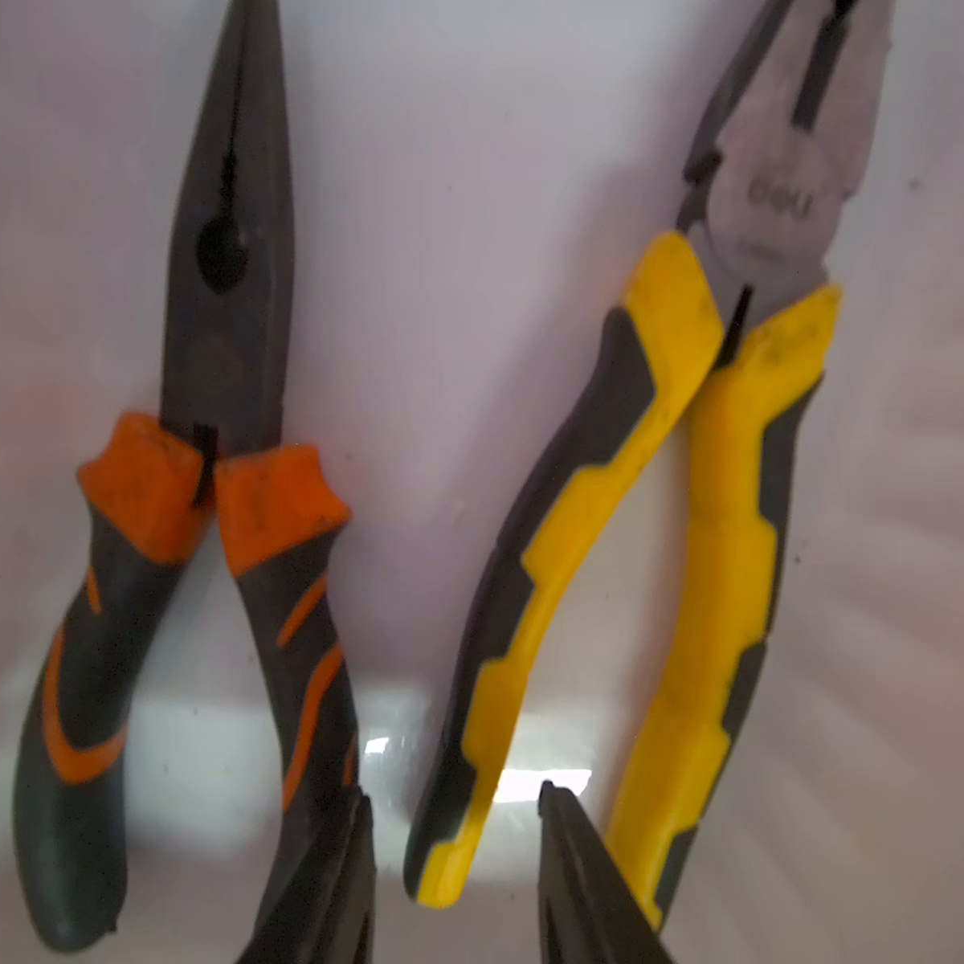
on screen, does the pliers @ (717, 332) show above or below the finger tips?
above
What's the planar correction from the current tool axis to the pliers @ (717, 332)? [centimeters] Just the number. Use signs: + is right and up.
(3.7, 7.2)
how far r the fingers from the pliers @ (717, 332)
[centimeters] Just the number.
8.4
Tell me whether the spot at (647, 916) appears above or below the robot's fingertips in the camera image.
below
